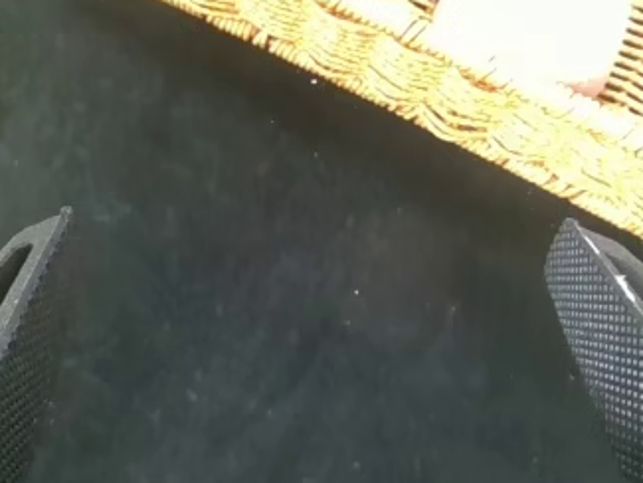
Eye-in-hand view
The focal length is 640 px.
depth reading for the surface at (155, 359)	9.8 inches
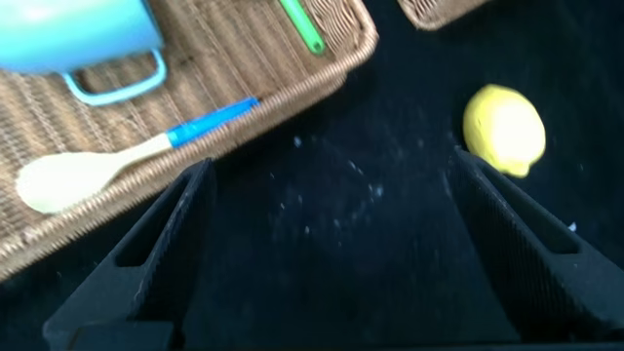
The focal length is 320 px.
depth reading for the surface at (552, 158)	13.8 inches
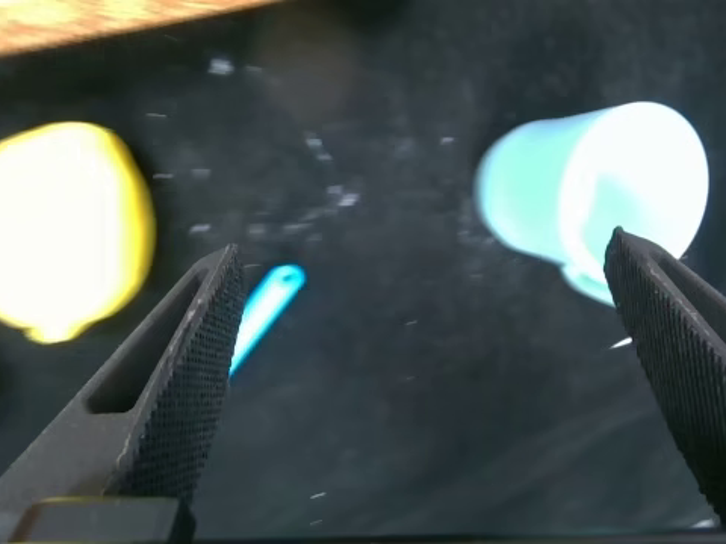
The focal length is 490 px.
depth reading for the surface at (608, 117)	7.8 inches
